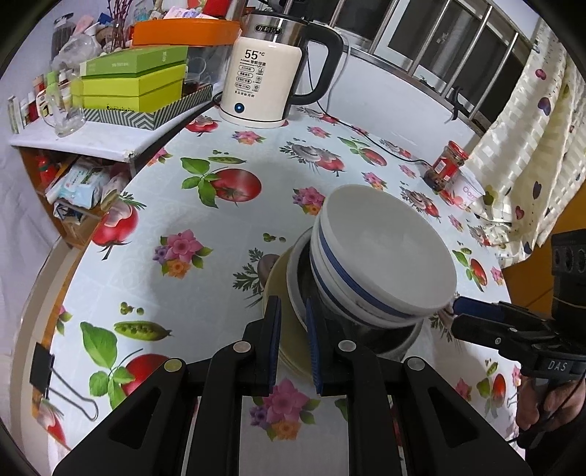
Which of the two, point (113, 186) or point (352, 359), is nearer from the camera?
point (352, 359)

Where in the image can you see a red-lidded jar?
[444, 167]

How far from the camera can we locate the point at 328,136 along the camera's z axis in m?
0.463

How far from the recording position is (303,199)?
0.989 ft

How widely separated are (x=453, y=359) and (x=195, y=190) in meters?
0.409

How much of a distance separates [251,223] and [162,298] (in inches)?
5.00

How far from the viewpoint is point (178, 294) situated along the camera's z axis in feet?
0.600

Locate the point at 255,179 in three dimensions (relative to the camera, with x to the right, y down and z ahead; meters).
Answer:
(-0.050, -0.092, 0.298)

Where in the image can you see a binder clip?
[44, 366]

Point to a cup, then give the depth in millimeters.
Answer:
[468,190], 452 millimeters

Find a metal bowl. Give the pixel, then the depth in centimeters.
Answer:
[399, 340], 14.9 centimeters

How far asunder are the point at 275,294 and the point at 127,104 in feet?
1.420

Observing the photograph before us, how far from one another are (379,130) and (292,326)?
0.721m

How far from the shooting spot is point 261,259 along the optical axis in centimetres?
23.0

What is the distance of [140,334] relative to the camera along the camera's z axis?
15.1 cm

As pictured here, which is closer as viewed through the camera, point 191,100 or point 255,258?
point 255,258

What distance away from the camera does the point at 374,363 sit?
67mm

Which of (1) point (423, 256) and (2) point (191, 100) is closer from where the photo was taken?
(1) point (423, 256)

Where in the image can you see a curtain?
(530, 146)

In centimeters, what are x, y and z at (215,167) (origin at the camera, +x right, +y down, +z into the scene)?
(-10.6, -10.9, 29.0)

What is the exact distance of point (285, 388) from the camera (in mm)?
163

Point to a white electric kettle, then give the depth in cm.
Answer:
(264, 73), 30.4 cm

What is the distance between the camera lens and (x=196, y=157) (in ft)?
0.960
